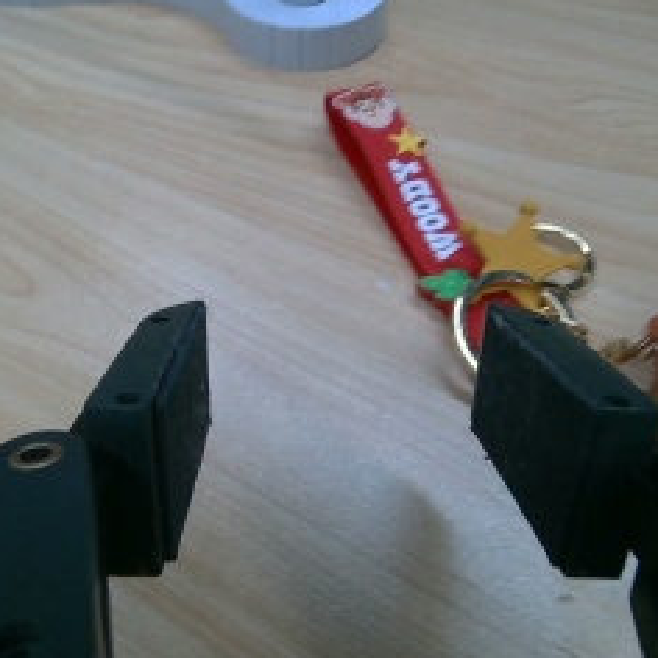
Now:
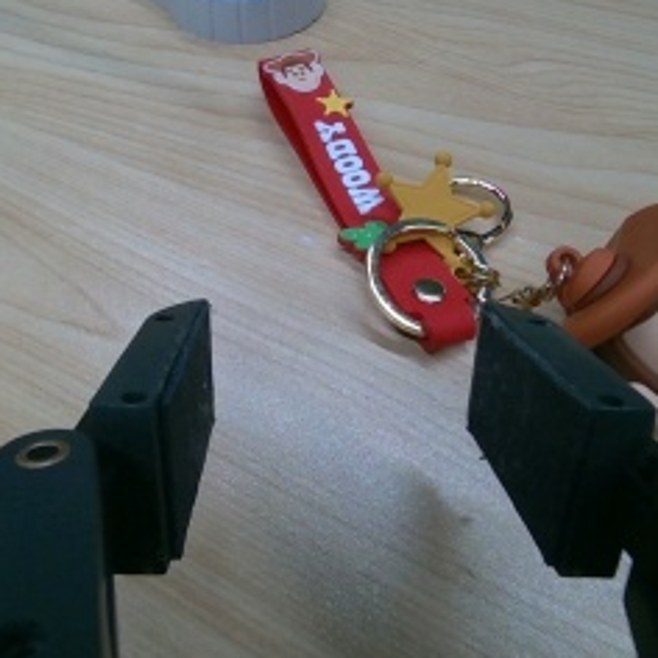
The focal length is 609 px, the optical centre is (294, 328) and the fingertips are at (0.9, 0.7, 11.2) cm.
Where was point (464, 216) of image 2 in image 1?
[549, 268]
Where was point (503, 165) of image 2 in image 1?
[578, 210]
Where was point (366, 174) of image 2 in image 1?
[443, 218]
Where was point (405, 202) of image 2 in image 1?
[491, 253]
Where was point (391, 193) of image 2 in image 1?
[474, 242]
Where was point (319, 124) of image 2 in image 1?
[393, 163]
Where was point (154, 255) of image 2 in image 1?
[225, 297]
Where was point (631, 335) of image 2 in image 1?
out of view
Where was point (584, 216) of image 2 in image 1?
out of view
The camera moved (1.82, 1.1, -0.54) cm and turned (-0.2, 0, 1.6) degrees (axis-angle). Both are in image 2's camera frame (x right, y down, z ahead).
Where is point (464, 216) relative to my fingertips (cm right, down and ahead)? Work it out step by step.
Same point in image 1: (549, 268)
Lens distortion: small
Without the rotation = (549, 268) rotated by (0.2, 0, -1.6) degrees = (547, 259)
Shift in x = 547 - 464 = 83 px
Pixels from centre = 547 - 294 = 253 px
Depth = (focal length * move right - pixels from centre * move ahead) / shift = (609 * 1.82 - 253 * (-0.54)) / 83 = (1108.38 - (-136.62)) / 83 = 1245 / 83 = 15.0 cm
Right of the camera = (x - centre x) * depth / focal length = (464 - 294) * 15.0 / 609 = 4.2 cm
Down from the camera = (y - centre y) * depth / focal length = (216 - 328) * 15.0 / 609 = -2.8 cm
From the fingertips = (right, down, depth) - fingertips = (4.2, -2.8, 15.0) - (0.9, 0.7, 11.2) = (3.3, -3.5, 3.8) cm
Between the fingers? no
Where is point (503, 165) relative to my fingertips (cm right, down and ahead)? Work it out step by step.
Same point in image 1: (578, 210)
Lens distortion: small
Without the rotation = (578, 210) rotated by (0.2, 0, -1.6) degrees = (575, 200)
Shift in x = 575 - 503 = 72 px
Pixels from centre = 575 - 294 = 281 px
Depth = (focal length * move right - pixels from centre * move ahead) / shift = (609 * 1.82 - 281 * (-0.54)) / 72 = (1108.38 - (-151.74)) / 72 = 1260.12 / 72 = 17.5 cm
Right of the camera = (x - centre x) * depth / focal length = (503 - 294) * 17.5 / 609 = 6.0 cm
Down from the camera = (y - centre y) * depth / focal length = (165 - 328) * 17.5 / 609 = -4.7 cm
From the fingertips = (right, down, depth) - fingertips = (6.0, -4.7, 17.5) - (0.9, 0.7, 11.2) = (5.1, -5.4, 6.3) cm
Between the fingers? no
